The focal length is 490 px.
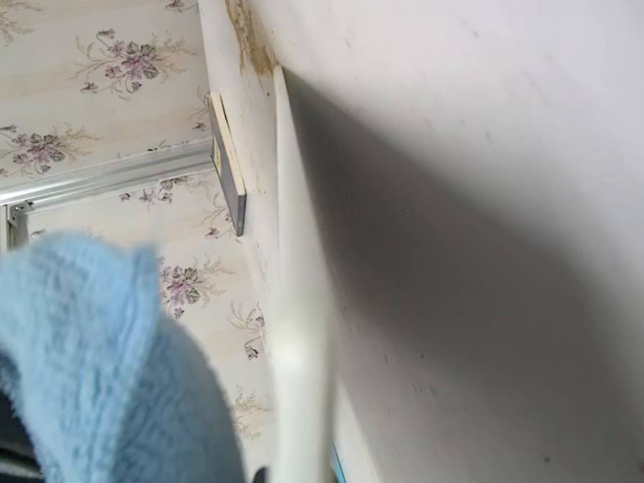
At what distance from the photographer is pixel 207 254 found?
2.762ft

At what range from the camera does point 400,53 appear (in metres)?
0.127

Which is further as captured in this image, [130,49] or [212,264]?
[212,264]

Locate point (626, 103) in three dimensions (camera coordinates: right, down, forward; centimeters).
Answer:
(4.2, -1.8, 7.0)

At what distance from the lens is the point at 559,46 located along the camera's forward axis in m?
0.078

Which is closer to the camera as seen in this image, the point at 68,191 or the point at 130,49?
the point at 130,49

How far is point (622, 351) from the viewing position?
0.084m

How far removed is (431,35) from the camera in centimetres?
11.1

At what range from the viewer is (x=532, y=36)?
0.271 ft

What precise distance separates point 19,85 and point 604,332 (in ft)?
2.640

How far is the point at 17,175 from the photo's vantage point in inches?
31.88

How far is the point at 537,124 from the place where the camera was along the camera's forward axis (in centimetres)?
8.7

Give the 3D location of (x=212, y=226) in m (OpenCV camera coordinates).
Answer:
(-0.201, -0.027, 0.863)

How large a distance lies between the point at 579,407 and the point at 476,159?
5.0 cm

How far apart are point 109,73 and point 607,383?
2.541 ft

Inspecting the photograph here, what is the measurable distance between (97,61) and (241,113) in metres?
0.377

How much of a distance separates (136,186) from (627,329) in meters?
0.900

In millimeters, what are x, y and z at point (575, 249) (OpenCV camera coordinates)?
(44, 1, 87)

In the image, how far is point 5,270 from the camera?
0.327ft

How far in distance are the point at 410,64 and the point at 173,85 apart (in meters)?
0.730
